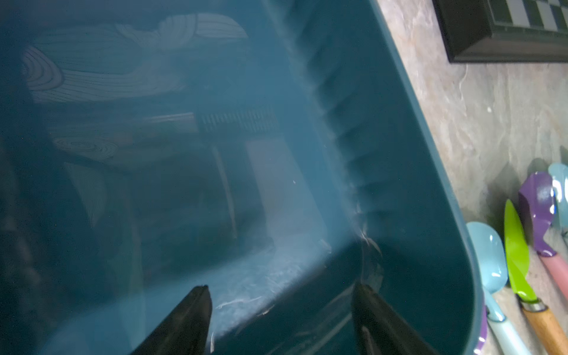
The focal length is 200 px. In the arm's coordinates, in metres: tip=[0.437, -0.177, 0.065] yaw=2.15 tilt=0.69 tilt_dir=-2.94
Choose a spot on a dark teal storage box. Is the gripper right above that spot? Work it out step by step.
Dark teal storage box: pixel (219, 152)
Where the gripper would land: (261, 267)
Gap right in the picture ≈ -0.031 m
Gap up in the picture ≈ 0.075 m
Picture right, in the arm's axes = (cos(yaw), sin(yaw)) = (cos(2.15), sin(2.15)) = (-0.547, 0.837)
Picture up, in the arm's axes = (-sin(yaw), cos(yaw)) = (-0.837, -0.547)
Move = gap right · picture right + gap up · picture up = -0.031 · (-0.547, 0.837) + 0.075 · (-0.837, -0.547) = (-0.046, -0.067) m
New position = tip + move = (0.437, -0.177) + (-0.046, -0.067) = (0.391, -0.244) m
Length of the move = √((-0.046)² + (-0.067)²) = 0.081 m
Lined up (within 0.02 m)? 0.081 ≥ 0.02, so no
